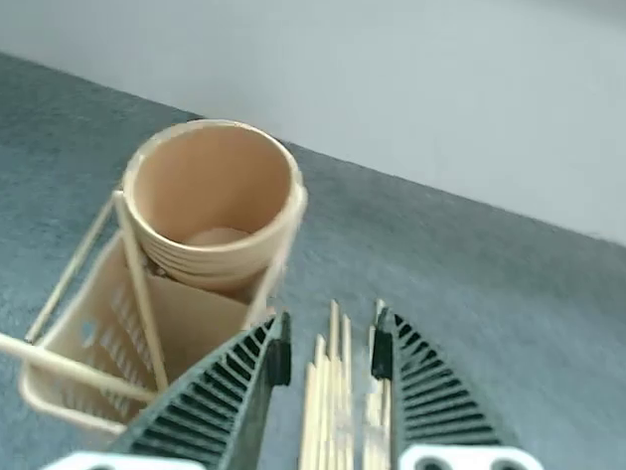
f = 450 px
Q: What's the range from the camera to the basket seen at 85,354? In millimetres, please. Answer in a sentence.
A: Looking through the camera, the basket seen at 85,354 is about 217 mm away.
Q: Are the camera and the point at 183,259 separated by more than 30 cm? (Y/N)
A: N.
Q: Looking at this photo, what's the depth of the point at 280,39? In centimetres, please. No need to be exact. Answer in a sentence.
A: The camera sees the point at 280,39 at a depth of 41 cm.
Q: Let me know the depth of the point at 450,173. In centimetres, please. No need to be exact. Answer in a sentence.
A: The point at 450,173 appears at a camera distance of 47 cm.
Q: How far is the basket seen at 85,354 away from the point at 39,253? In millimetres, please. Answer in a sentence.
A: The basket seen at 85,354 and the point at 39,253 sit about 197 mm from each other.
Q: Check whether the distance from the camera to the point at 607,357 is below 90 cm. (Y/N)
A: Y.
